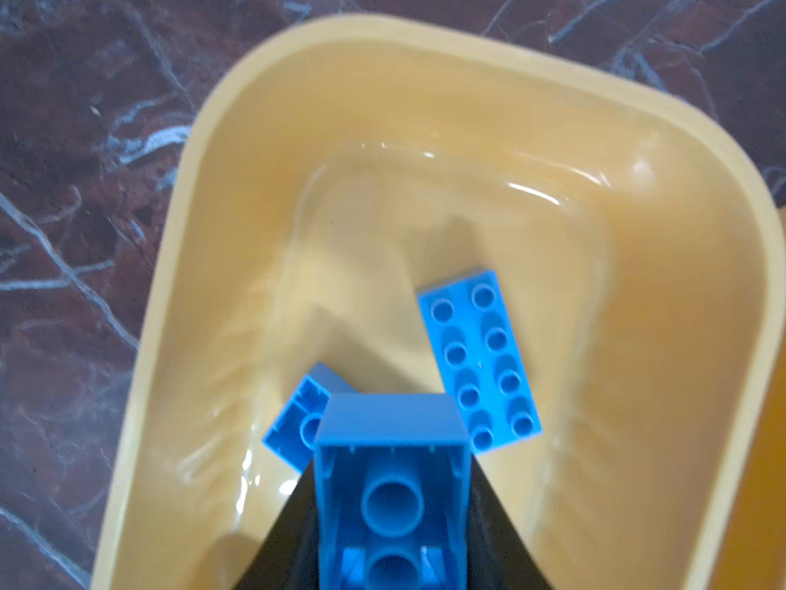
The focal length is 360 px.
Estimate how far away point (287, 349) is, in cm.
15.9
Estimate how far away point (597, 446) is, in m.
0.139
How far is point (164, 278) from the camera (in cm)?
9.6
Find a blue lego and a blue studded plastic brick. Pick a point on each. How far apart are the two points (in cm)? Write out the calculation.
Blue lego: pixel (290, 434), depth ≈ 14.1 cm
Blue studded plastic brick: pixel (464, 312), depth ≈ 13.9 cm
Offset across the image ≈ 8.1 cm
Depth offset = 14.1 − 13.9 = 0.2 cm
Total distance = √(offset across the image² + depth offset²) = √(8.1² + 0.2²) = 8.1 cm
